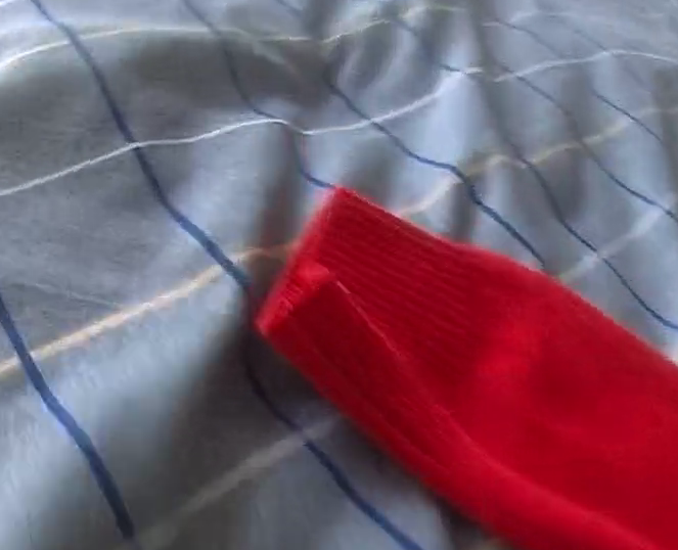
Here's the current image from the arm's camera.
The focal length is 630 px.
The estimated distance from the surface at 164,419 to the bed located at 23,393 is 3 cm.
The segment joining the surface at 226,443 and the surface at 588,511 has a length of 9 cm.
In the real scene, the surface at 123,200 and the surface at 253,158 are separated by 4 cm, point to point.
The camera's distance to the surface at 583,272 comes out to 21 cm.
